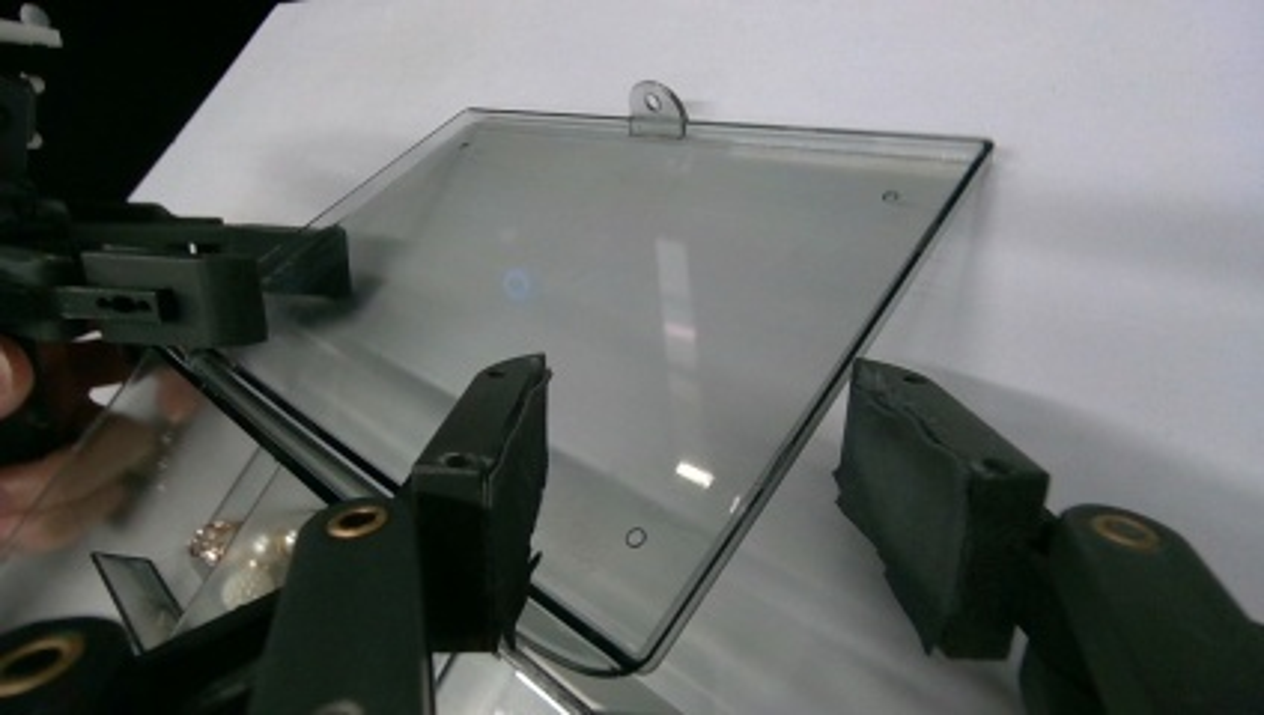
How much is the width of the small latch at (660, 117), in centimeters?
I'd put it at 1.4 cm.
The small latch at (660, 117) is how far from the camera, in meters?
It's 0.192 m away.
